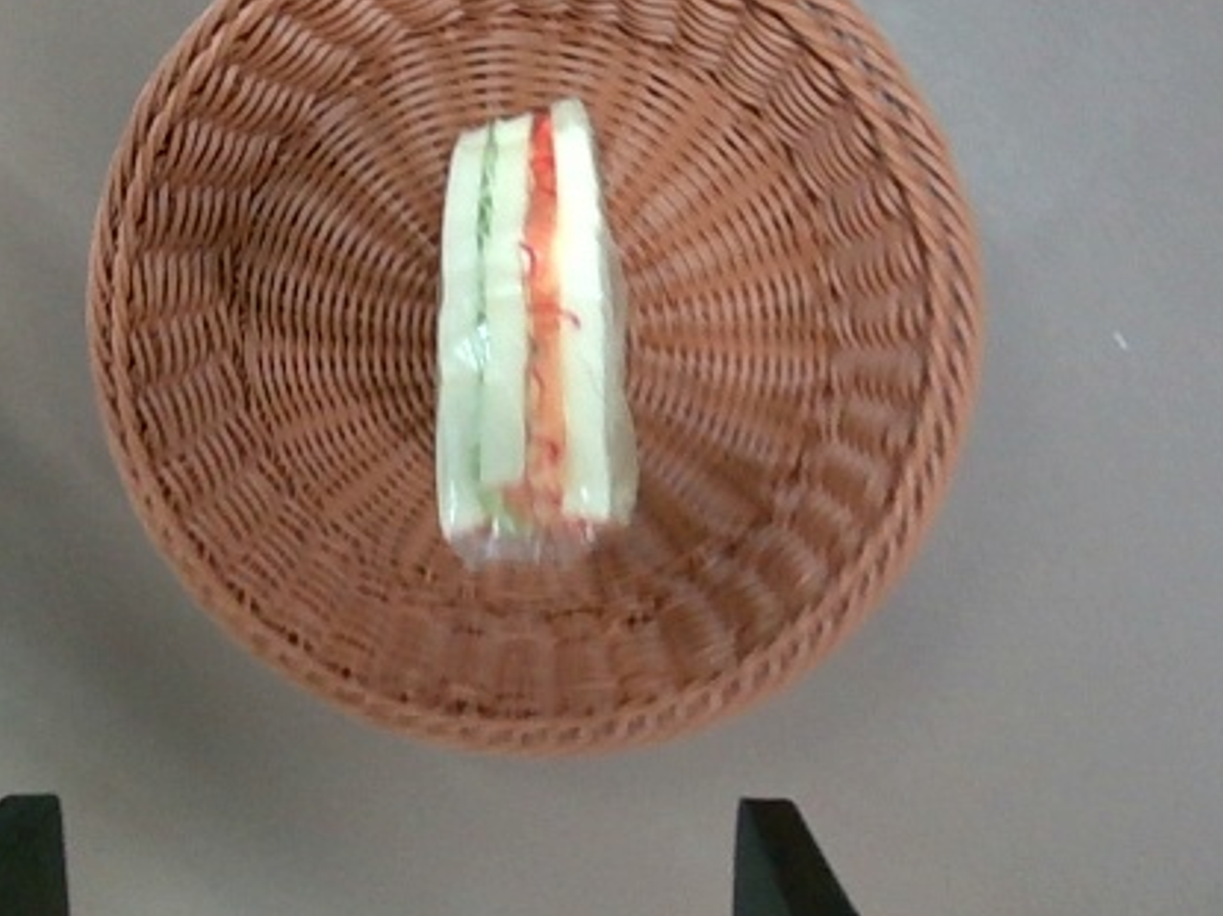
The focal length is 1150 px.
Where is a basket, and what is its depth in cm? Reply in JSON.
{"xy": [219, 522], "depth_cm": 41.9}
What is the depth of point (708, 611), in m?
0.417
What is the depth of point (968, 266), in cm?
34.7
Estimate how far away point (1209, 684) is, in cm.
43.4
